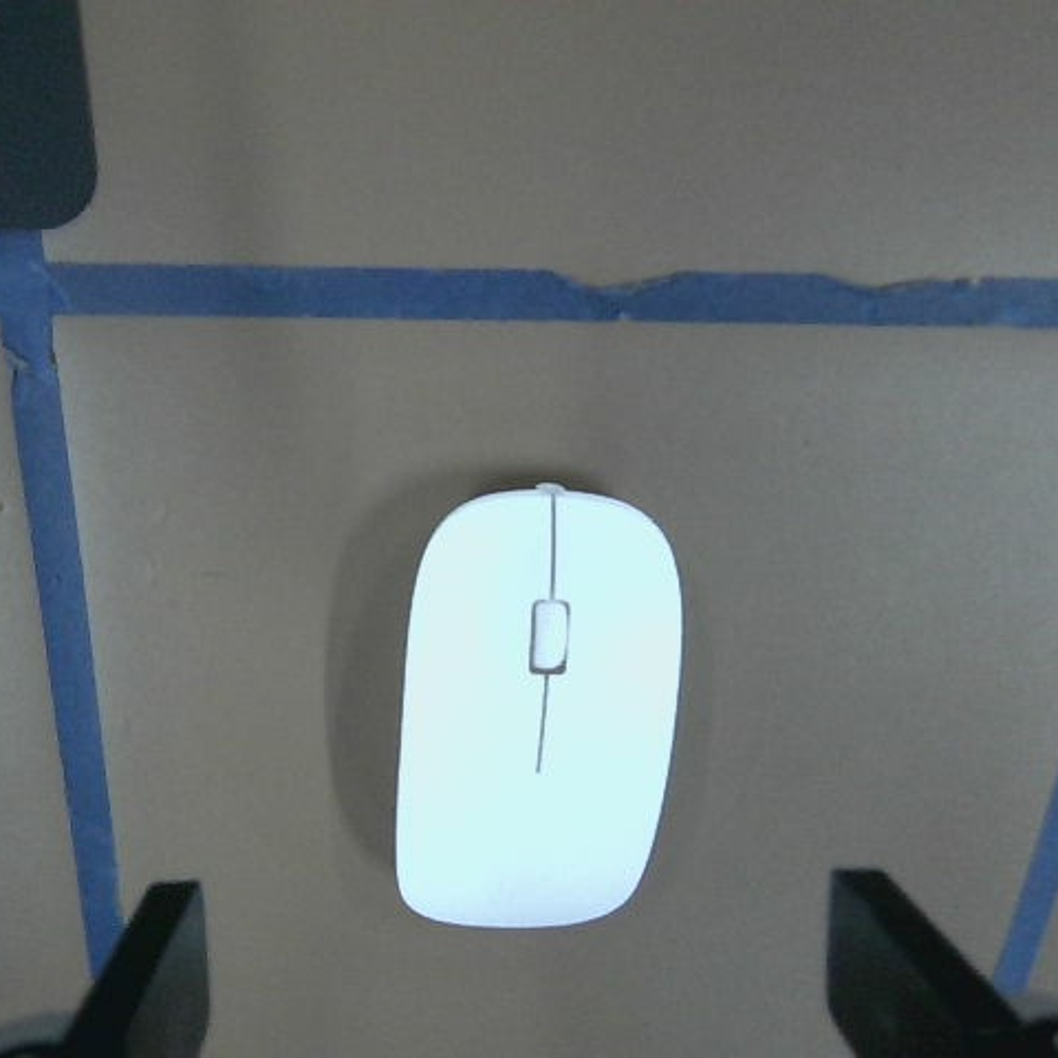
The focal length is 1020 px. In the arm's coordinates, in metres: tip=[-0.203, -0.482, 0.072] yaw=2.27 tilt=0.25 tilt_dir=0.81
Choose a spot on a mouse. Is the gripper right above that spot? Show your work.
Mouse: at (545, 638)
Where the gripper would land: (485, 722)
Offset right in the image ≈ 0.012 m
Offset up in the image ≈ 0.019 m
Image right, in the arm's axes = (cos(yaw), sin(yaw)) = (cos(2.27), sin(2.27)) = (-0.644, 0.765)
Image up, in the arm's axes = (-sin(yaw), cos(yaw)) = (-0.765, -0.644)
Move = offset right · image right + offset up · image up = 0.012 · (-0.644, 0.765) + 0.019 · (-0.765, -0.644) = (-0.022, -0.003) m
New position = tip + move = (-0.203, -0.482) + (-0.022, -0.003) = (-0.225, -0.485) m
Length of the move = √((-0.022)² + (-0.003)²) = 0.022 m
Lined up (within 0.02 m)? 0.022 ≥ 0.02, so no
